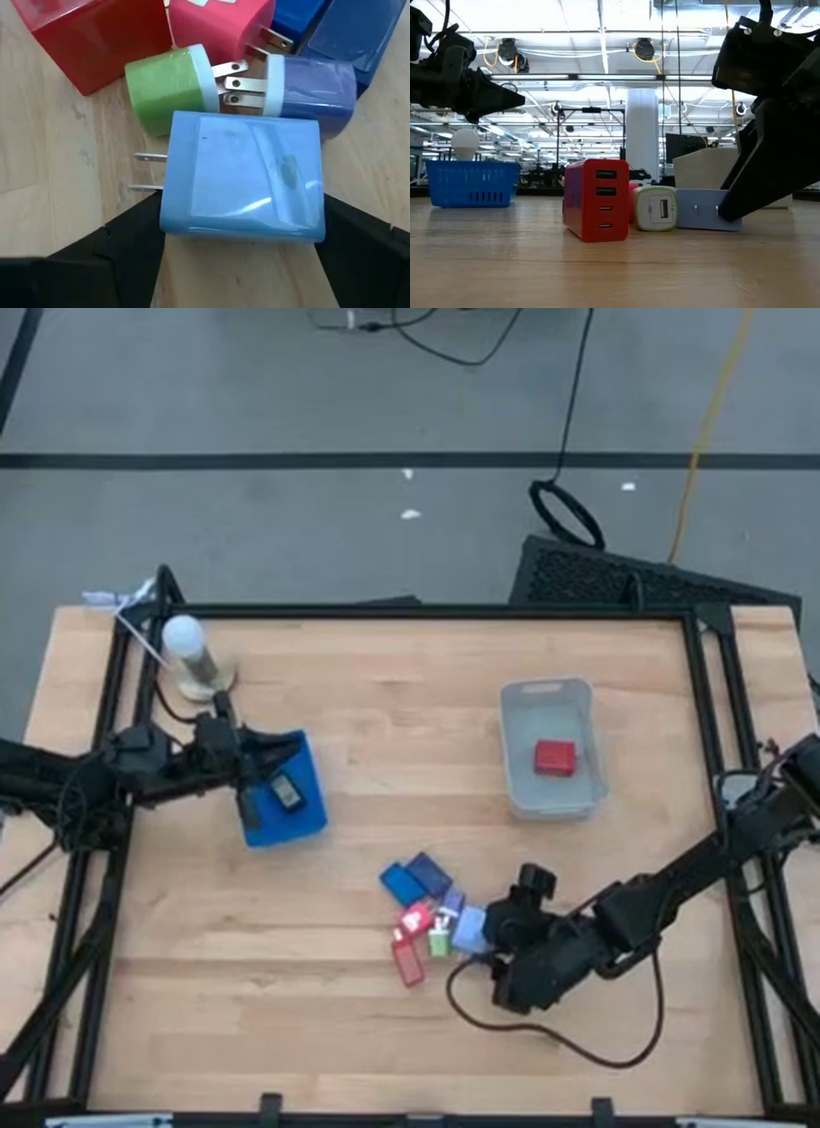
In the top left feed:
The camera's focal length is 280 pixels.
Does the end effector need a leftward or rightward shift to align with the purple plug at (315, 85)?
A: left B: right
B
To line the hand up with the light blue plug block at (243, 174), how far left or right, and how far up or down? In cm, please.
0.0 centimetres right, 1.8 centimetres up
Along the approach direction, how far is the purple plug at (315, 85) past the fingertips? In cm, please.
1.0 centimetres
